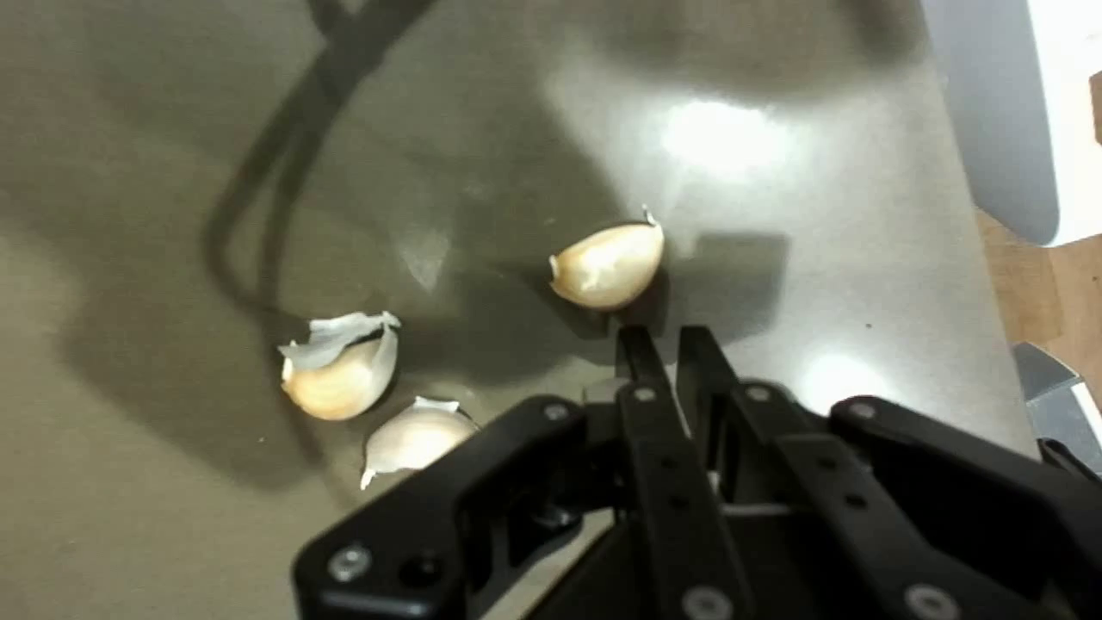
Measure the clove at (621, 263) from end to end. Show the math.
True size ≈ 3.1 cm
Endpoints: (561, 296), (665, 241)
Apparent size = √((665 - 561)² + (296 - 241)²) = 118 px
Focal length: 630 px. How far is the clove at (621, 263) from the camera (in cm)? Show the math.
Depth = focal length · true size / apparent size = 630 · 3.1 / 118 = 16.6 cm
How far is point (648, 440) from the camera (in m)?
0.106
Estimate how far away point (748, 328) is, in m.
0.182
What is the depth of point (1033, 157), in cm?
27.0
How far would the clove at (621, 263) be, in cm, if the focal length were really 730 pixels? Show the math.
Depth = focal length · true size / apparent size = 730 · 3.1 / 118 = 19.2 cm
